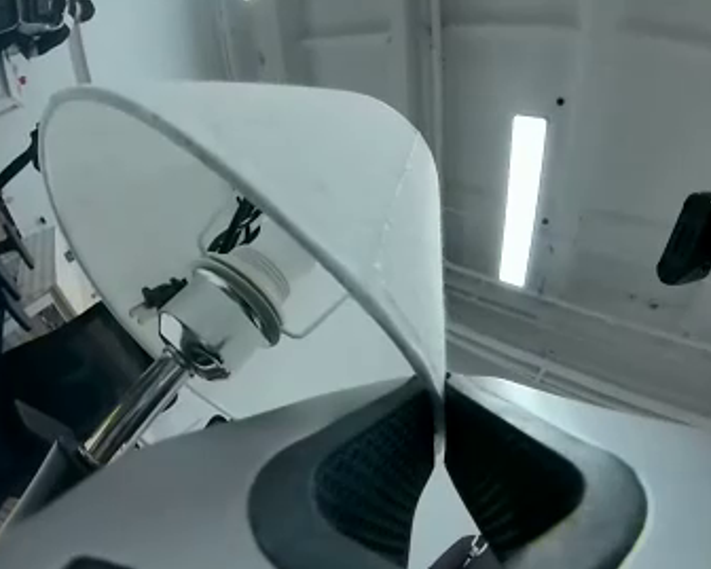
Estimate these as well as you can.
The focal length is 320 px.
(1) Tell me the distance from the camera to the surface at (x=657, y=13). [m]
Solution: 0.96
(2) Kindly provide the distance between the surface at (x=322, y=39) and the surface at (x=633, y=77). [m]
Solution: 2.91
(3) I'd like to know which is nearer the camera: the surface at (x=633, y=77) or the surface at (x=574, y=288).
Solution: surface at (x=633, y=77)
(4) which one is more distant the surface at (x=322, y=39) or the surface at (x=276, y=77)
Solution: surface at (x=276, y=77)
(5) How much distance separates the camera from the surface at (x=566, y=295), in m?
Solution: 2.68
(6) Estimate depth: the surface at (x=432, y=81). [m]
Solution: 2.26
